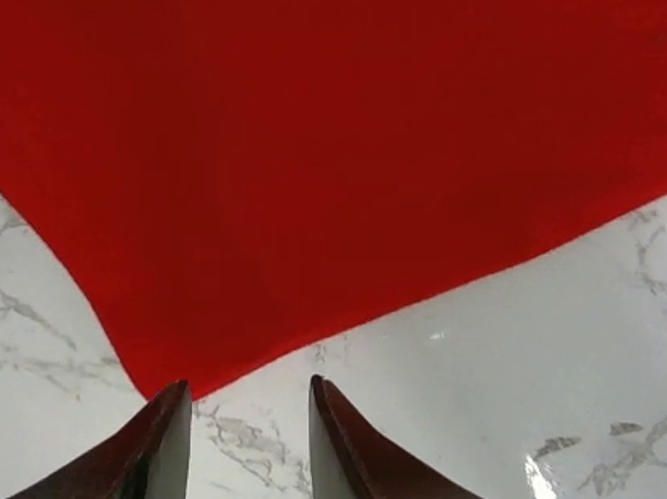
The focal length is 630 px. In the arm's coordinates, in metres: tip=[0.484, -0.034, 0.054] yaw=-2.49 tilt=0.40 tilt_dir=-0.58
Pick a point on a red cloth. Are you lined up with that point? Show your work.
Red cloth: pixel (271, 136)
Going straight down, the gripper lands at: (265, 319)
Error right in the image ≈ 0.001 m
Error up in the image ≈ 0.053 m
Image right, in the arm's axes = (cos(yaw), sin(yaw)) = (cos(-2.49), sin(-2.49)) = (-0.795, -0.606)
Image up, in the arm's axes = (-sin(yaw), cos(yaw)) = (0.606, -0.795)
Move = error right · image right + error up · image up = 0.001 · (-0.795, -0.606) + 0.053 · (0.606, -0.795) = (0.031, -0.043) m
Goal = tip + move = (0.484, -0.034) + (0.031, -0.043) = (0.515, -0.077) m
Distance to move = √(0.031² + (-0.043)²) = 0.053 m
Lined up (within 0.02 m)? 0.053 ≥ 0.02, so no
